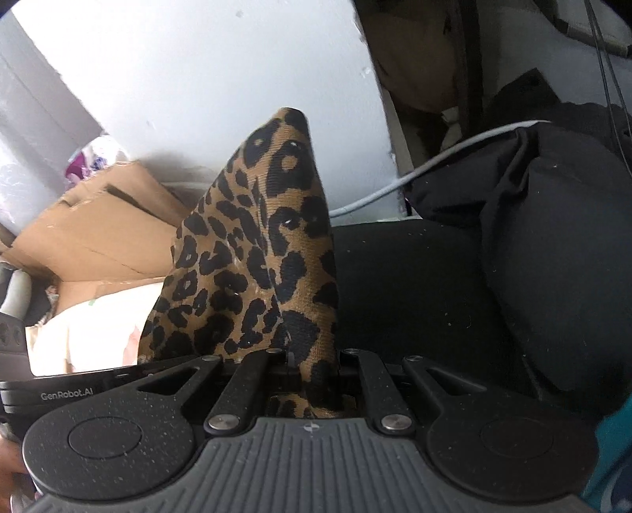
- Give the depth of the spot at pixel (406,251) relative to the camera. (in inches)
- 9.6 inches.
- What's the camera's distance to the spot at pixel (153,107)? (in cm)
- Somewhere near 18.7 centimeters.
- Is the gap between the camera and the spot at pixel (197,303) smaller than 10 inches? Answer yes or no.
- yes
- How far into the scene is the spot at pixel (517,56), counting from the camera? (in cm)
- It's 22.9 centimeters away.
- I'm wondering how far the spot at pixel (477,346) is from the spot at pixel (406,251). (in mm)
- About 100 millimeters apart.
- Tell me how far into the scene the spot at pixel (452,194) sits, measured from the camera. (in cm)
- Close to 24.2 centimeters.
